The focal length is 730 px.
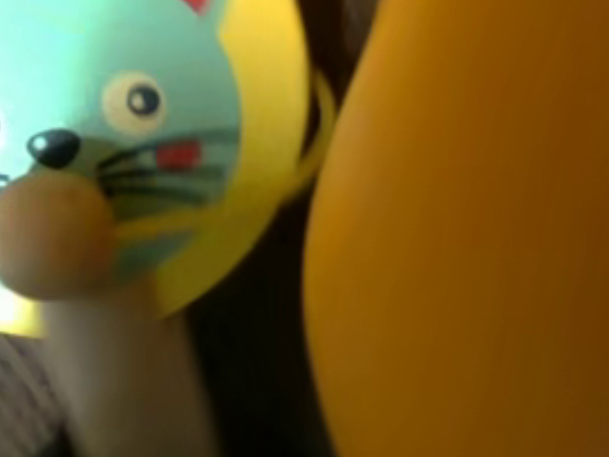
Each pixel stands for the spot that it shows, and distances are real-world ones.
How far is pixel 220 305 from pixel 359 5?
0.036m

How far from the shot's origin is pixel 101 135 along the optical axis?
0.208 ft

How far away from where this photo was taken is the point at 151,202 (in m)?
0.067

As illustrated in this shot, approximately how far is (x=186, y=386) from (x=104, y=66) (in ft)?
0.114

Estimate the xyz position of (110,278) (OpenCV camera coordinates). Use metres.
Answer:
(-0.018, 0.005, 0.067)

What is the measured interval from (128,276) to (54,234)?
0.012m

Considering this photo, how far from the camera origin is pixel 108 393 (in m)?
0.073

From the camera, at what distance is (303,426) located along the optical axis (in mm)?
93

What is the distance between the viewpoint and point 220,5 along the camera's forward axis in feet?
0.207

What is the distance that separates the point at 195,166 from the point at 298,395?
0.121ft

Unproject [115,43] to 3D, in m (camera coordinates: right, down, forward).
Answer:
(-0.017, -0.016, 0.062)

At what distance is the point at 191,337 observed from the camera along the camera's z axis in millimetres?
85

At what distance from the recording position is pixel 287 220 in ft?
0.263

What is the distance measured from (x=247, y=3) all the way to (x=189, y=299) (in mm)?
29

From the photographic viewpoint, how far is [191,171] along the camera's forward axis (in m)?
0.066

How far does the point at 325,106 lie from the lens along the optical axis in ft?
0.237

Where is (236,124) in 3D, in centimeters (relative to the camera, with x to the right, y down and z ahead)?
(-0.6, -0.9, 6.6)
